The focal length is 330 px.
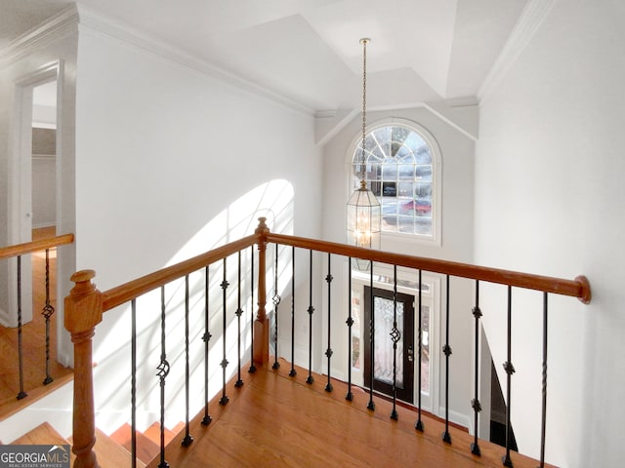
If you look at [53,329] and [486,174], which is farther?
[486,174]

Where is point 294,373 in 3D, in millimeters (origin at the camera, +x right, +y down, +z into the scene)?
(-118, 915, 2188)

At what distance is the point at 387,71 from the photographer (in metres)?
4.12

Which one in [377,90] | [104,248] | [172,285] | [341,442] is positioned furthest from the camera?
[377,90]

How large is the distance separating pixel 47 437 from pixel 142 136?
83.9 inches

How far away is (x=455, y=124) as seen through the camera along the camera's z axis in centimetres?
456

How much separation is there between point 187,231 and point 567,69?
2.99m

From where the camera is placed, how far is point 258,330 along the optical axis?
2307 millimetres

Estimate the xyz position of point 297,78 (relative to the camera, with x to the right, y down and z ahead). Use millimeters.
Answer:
(-179, -1838, 3953)

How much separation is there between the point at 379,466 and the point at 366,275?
4439 millimetres

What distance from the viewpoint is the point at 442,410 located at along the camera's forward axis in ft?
17.5

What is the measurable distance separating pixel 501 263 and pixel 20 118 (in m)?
4.31

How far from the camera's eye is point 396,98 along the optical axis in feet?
15.8

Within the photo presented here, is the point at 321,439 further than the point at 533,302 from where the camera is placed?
No

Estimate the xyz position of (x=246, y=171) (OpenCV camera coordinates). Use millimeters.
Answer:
(-782, -747, 3973)

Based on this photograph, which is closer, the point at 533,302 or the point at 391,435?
the point at 391,435

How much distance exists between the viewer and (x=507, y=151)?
110 inches

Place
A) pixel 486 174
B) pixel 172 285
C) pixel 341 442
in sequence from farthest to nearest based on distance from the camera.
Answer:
pixel 486 174
pixel 172 285
pixel 341 442

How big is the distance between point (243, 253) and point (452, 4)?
3124 mm

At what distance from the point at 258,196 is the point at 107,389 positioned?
2515mm

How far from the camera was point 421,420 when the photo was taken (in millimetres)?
1763

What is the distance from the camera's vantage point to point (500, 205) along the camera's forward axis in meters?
3.07

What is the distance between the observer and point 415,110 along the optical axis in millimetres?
5188
